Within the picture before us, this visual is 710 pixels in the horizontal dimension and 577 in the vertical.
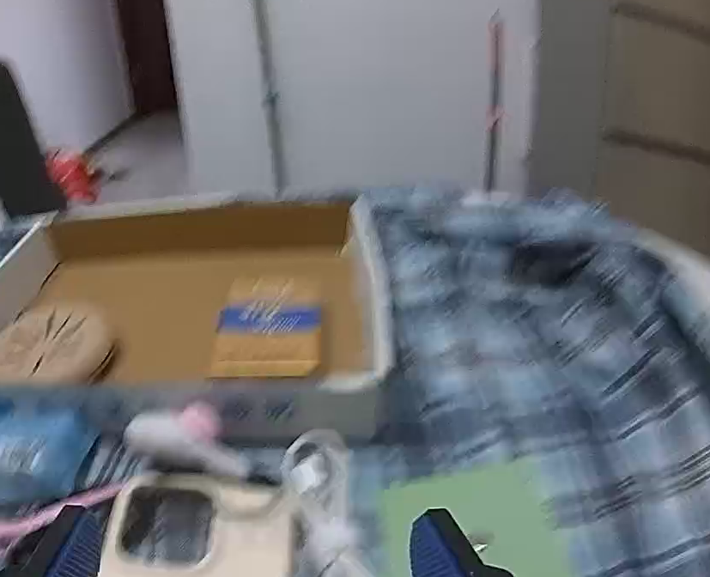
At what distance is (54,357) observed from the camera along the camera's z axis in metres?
0.252

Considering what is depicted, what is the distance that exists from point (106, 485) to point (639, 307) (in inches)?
11.53

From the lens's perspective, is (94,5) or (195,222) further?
(94,5)

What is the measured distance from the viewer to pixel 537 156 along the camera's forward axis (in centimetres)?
133.4

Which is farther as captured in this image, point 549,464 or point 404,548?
point 549,464

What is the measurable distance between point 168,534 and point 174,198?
2473 millimetres

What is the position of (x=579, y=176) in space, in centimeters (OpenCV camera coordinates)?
(49.3, -25.5, 106.4)

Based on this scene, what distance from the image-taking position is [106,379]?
0.855 feet

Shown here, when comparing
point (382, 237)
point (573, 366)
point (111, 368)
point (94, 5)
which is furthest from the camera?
point (94, 5)

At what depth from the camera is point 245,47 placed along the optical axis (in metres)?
1.260

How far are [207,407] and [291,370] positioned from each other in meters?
0.047

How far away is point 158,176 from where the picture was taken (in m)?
2.750

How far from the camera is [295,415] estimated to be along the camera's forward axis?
0.726ft

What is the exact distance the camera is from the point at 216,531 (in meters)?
0.177

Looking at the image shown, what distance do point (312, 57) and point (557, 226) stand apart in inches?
44.14

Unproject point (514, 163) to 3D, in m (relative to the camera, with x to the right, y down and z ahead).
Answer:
(0.461, -0.362, 1.434)

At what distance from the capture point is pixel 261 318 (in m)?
0.282
